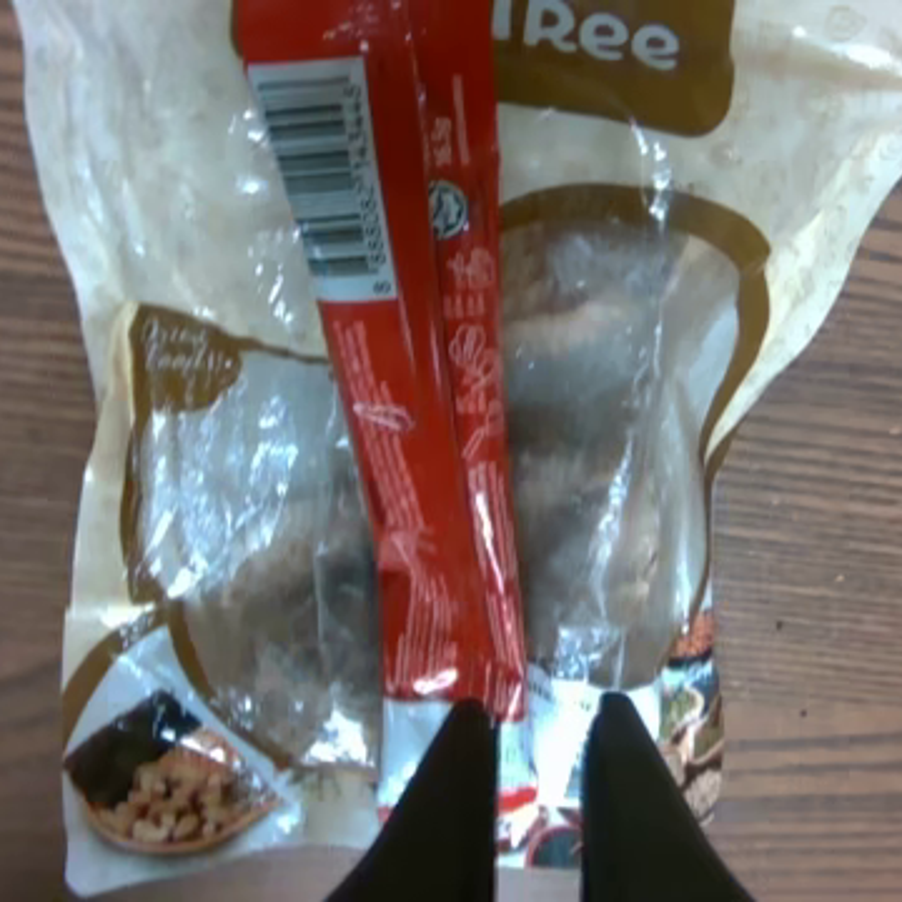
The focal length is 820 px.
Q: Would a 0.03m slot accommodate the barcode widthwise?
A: yes
